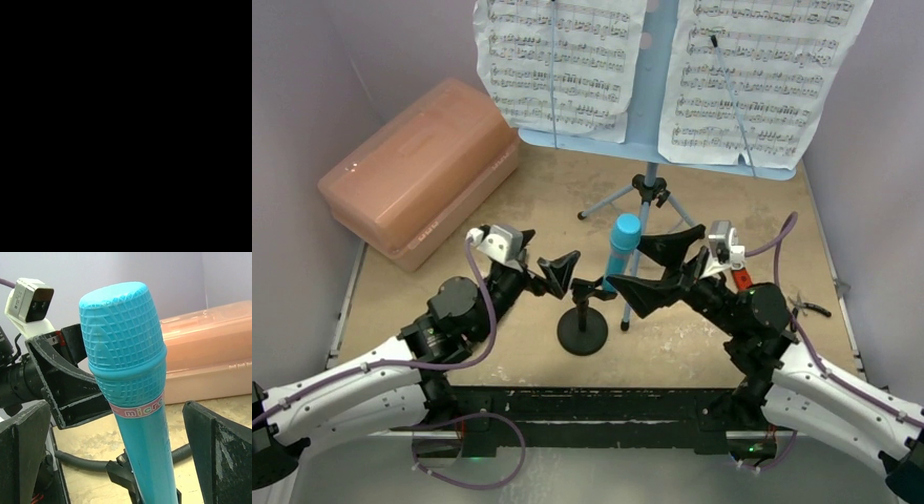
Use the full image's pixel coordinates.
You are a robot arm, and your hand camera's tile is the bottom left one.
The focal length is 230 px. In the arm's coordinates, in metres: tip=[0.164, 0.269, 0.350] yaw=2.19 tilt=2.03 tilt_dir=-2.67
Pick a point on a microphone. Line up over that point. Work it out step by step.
Microphone: at (134, 404)
Spot straight below the gripper: (139, 468)
Gap right in the image ≈ 0.012 m (measured in the arm's xy plane; from this camera angle, the point appears left of the landing spot)
Gap up in the image ≈ -0.021 m (measured in the arm's xy plane; from this camera angle, the point appears above the landing spot)
Image right, in the arm's axes = (cos(yaw), sin(yaw)) = (cos(2.19), sin(2.19)) = (-0.580, 0.814)
Image up, in the arm's axes = (-sin(yaw), cos(yaw)) = (-0.814, -0.580)
Move = gap right · image right + gap up · image up = 0.012 · (-0.580, 0.814) + (-0.021) · (-0.814, -0.580) = (0.010, 0.022) m
Goal = tip + move = (0.164, 0.269) + (0.010, 0.022) = (0.174, 0.291) m
Length of the move = √(0.010² + 0.022²) = 0.024 m
Lined up before moving (within 0.02 m)? 0.024 ≥ 0.02, so no
